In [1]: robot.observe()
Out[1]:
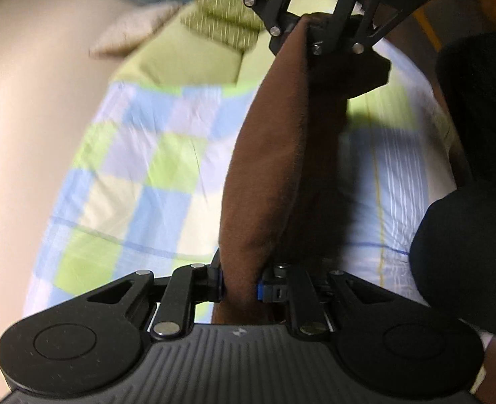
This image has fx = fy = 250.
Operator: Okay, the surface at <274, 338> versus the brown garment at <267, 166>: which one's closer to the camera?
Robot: The surface at <274, 338>
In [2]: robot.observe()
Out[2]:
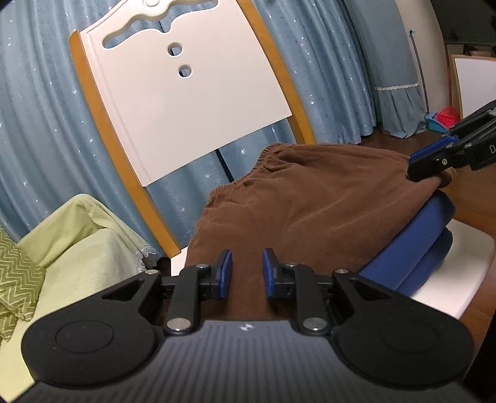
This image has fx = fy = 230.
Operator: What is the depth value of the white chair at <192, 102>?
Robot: 0.369 m
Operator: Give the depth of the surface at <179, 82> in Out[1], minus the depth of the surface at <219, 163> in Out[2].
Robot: -0.307 m
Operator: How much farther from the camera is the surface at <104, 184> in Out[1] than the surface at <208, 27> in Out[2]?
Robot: 0.262 m
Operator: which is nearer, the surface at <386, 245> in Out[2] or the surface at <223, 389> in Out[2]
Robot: The surface at <223, 389> in Out[2]
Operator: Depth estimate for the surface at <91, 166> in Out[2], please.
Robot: 0.868 m
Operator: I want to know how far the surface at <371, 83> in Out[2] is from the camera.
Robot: 1.445 m
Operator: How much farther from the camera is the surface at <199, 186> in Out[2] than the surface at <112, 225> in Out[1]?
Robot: 0.548 m
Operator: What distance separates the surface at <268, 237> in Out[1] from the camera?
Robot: 0.107 m
